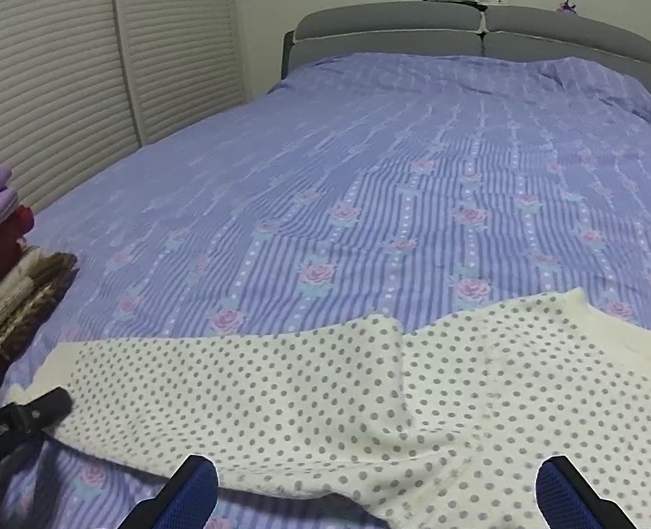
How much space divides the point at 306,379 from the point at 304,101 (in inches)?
36.53

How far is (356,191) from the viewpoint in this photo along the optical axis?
1.180 ft

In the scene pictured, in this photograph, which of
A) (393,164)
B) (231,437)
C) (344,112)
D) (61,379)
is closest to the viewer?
(231,437)

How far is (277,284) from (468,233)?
0.467 feet

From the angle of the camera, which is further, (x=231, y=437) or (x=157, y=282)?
(x=157, y=282)

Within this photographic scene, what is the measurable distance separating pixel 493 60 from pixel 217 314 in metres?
1.510

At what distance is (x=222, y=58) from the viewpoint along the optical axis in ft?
6.371

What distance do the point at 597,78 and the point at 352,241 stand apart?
120.5 cm

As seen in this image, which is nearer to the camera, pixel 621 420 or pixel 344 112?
pixel 621 420

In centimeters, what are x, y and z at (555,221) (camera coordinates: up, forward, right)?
(4.4, 28.0, 18.7)

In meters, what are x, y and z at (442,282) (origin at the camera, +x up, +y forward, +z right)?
(-0.010, 0.234, 0.072)

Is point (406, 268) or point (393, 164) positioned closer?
point (406, 268)

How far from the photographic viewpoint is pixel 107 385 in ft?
0.693

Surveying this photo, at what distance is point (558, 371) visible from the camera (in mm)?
163

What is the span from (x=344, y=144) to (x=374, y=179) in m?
0.161

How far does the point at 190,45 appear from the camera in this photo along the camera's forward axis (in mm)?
1687

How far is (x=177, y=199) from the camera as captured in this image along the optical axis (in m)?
0.445

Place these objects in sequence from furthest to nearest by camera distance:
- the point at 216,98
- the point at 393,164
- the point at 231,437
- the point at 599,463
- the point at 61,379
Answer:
the point at 216,98
the point at 393,164
the point at 61,379
the point at 231,437
the point at 599,463

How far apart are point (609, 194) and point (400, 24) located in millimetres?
1577

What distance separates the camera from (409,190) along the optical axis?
0.345m

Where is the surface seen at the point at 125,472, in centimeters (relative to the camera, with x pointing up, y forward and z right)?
(-10.3, 16.5, -11.2)

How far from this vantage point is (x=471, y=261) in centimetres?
24.6

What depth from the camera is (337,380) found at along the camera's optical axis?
0.175 metres
